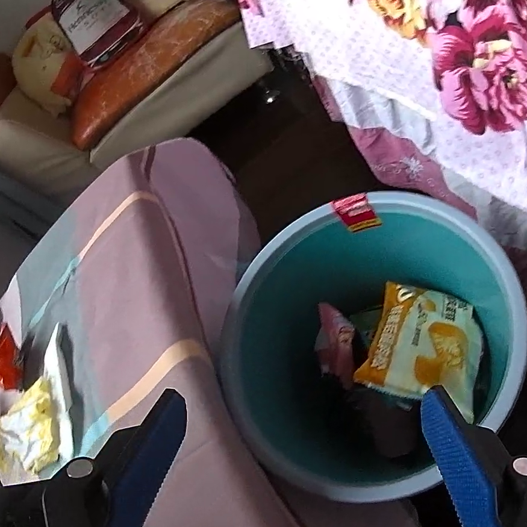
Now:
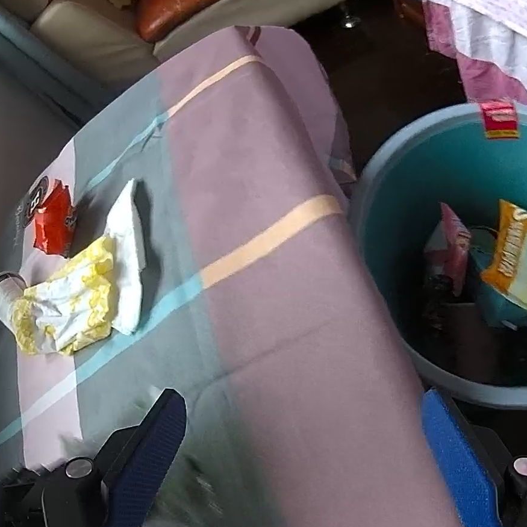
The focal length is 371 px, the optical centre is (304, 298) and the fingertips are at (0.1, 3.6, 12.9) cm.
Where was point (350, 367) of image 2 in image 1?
[209, 488]
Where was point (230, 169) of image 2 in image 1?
[118, 320]
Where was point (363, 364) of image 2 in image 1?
[217, 485]
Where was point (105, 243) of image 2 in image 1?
[43, 385]
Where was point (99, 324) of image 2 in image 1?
[48, 451]
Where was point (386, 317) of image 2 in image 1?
[232, 445]
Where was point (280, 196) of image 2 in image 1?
[151, 344]
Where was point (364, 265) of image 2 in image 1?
[223, 395]
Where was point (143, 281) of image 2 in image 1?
[71, 417]
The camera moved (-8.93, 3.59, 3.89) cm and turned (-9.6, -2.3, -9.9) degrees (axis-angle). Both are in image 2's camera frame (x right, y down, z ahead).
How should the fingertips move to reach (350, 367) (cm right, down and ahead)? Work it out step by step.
Match in image 1: (209, 488)
Lens distortion: too large to triangulate
Estimated depth ≈ 18.0 cm
Right of the camera = (x − centre x) × depth / focal length = (350 − 304) × 18.0 / 371 = 2.2 cm
Down from the camera = (y − centre y) × depth / focal length = (367 − 298) × 18.0 / 371 = 3.3 cm
From the fingertips = (right, down, depth) − fingertips = (2.2, 3.3, 18.0) − (0.1, 3.6, 12.9) = (2.1, -0.3, 5.1) cm
Between the fingers? no
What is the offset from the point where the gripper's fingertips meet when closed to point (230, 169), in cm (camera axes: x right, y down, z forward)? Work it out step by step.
Match in image 1: (118, 320)
Lens distortion: too large to triangulate
Estimated depth ≈ 25.5 cm
Right of the camera ≈ -5.4 cm
Down from the camera ≈ -9.3 cm
From the fingertips = (right, down, depth) − fingertips = (-5.4, -9.3, 25.5) − (0.1, 3.6, 12.9) = (-5.5, -12.9, 12.6) cm
Between the fingers? no
